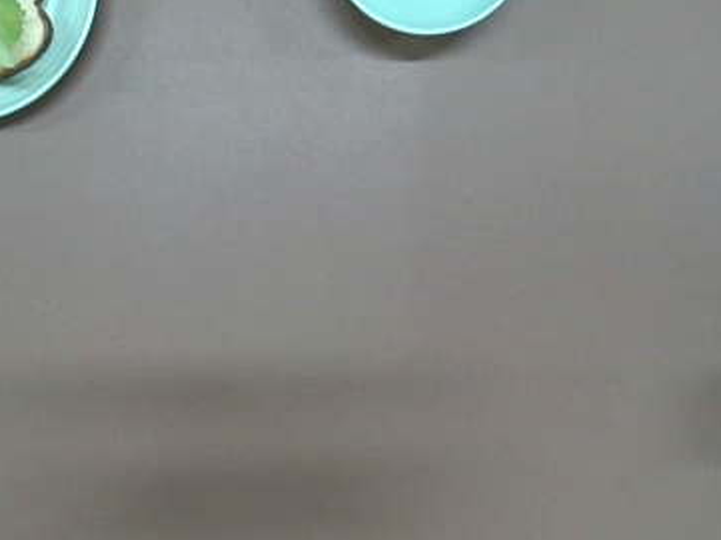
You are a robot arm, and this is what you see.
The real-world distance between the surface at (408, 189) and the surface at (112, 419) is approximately 11.0 inches.
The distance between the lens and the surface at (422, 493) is 23.6 inches.
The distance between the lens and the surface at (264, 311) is 22.5 inches.
